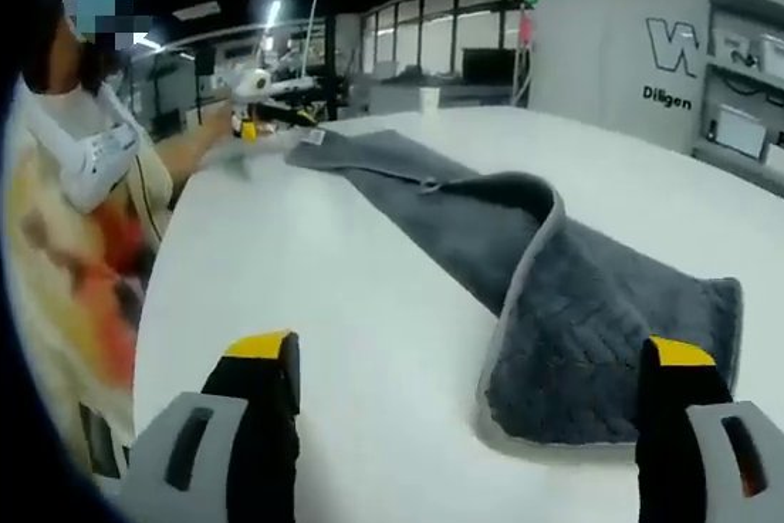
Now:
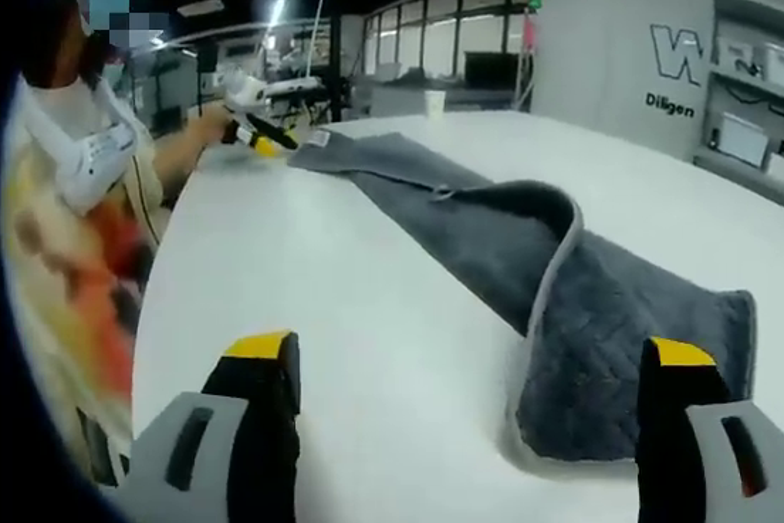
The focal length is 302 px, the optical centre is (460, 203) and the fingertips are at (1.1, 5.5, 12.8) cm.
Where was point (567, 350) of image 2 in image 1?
[542, 334]
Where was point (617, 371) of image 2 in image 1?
[591, 356]
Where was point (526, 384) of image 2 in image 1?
[497, 364]
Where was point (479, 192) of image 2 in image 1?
[465, 184]
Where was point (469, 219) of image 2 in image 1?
[455, 211]
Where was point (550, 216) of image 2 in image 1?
[535, 207]
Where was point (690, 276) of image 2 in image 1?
[673, 263]
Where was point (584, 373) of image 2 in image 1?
[557, 356]
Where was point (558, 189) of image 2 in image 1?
[541, 178]
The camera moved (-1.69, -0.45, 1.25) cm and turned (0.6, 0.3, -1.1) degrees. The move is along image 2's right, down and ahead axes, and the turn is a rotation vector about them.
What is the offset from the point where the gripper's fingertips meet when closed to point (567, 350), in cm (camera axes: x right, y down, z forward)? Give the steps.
In image 1: (542, 334)
Lens distortion: too large to triangulate
Depth: about 16.9 cm
Right of the camera: about 6.9 cm
Down from the camera: about 9.5 cm
Offset = (right, down, depth) - fingertips = (6.9, 9.5, 16.9) - (1.1, 5.5, 12.8) = (5.8, 4.0, 4.1) cm
Is that point where the fingertips would close? no
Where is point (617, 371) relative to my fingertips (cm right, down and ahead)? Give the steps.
In image 1: (591, 356)
Lens distortion: too large to triangulate
Depth: about 14.7 cm
Right of the camera: about 9.7 cm
Down from the camera: about 10.4 cm
Offset = (right, down, depth) - fingertips = (9.7, 10.4, 14.7) - (1.1, 5.5, 12.8) = (8.6, 4.9, 1.9) cm
Is that point where the fingertips would close? no
